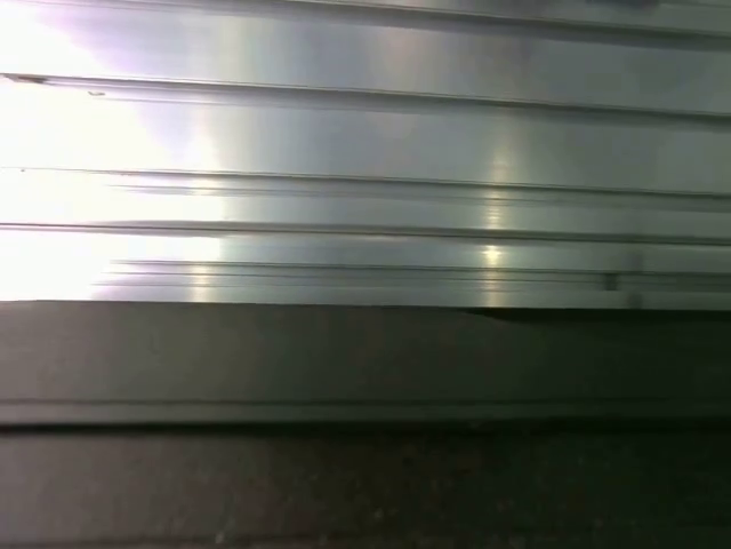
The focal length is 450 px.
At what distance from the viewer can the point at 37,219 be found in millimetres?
221

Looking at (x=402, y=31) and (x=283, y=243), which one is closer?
(x=402, y=31)

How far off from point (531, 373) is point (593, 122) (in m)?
0.135

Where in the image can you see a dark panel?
[366,357]

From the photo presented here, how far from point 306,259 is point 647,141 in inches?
7.36

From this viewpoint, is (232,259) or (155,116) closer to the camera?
(155,116)

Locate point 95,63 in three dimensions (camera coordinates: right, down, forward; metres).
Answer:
(-0.117, -0.094, 0.192)

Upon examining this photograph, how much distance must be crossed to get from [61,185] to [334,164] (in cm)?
13.3

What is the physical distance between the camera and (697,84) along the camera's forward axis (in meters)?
0.221

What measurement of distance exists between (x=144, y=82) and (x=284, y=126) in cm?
6.3

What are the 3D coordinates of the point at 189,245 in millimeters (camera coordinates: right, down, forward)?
(-92, -18, 234)

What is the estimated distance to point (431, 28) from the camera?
20.2 cm

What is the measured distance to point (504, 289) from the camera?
8.33 inches

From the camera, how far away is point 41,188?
216 mm

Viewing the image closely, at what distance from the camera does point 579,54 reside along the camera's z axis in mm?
210

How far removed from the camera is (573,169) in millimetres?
231

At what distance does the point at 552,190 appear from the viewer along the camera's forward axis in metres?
0.236
